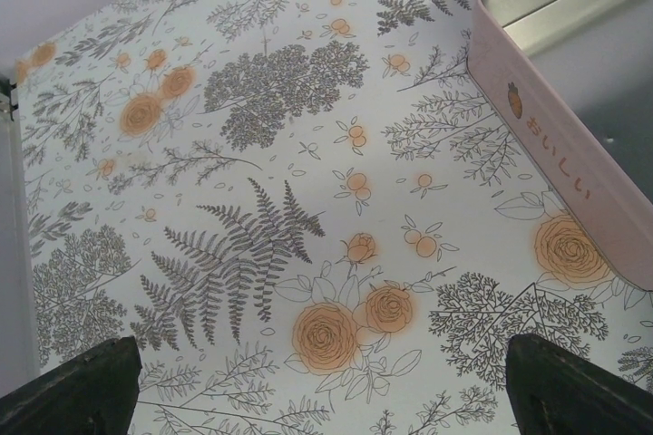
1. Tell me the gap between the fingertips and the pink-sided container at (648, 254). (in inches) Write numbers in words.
six inches
